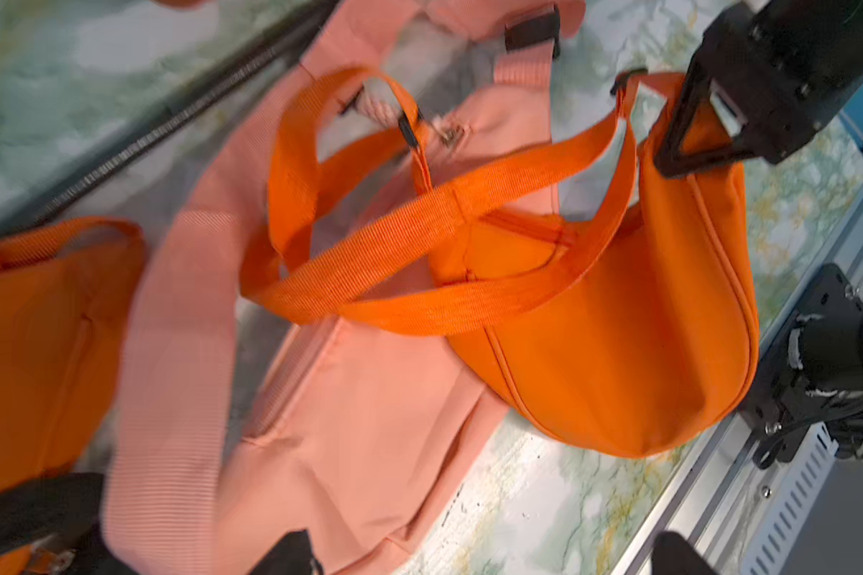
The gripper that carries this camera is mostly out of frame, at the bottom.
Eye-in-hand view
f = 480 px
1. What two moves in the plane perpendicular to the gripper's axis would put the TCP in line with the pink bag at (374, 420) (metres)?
Go 0.056 metres to the left and 0.104 metres down.
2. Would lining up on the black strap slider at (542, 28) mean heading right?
yes
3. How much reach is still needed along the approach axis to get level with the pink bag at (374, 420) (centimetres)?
It's 15.5 centimetres.
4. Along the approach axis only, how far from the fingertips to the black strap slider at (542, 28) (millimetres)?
I'd say 317 millimetres.
